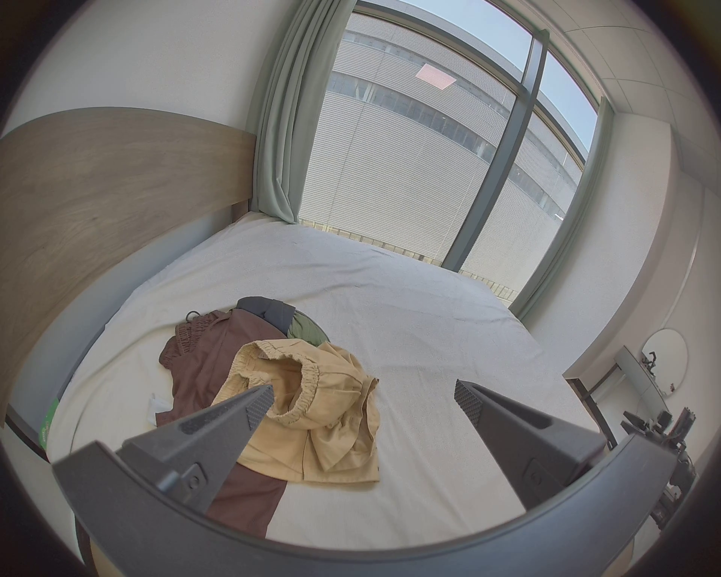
**Where along the depth axis is the spot at pixel (361, 352), counting from the camera?
A. 0.28 metres
B. 0.51 metres**
B.

**Which is further into the scene, the spot at pixel (215, 217) or the spot at pixel (512, 173)?
A. the spot at pixel (215, 217)
B. the spot at pixel (512, 173)**
B.

**How far is the spot at pixel (215, 217) from the spot at pixel (512, 173)?
A. 1.24 metres
B. 1.99 metres**
B.

**Which of the spot at pixel (411, 343) and the spot at pixel (435, 252) is at the front, depth-wise?
A. the spot at pixel (411, 343)
B. the spot at pixel (435, 252)**
A.

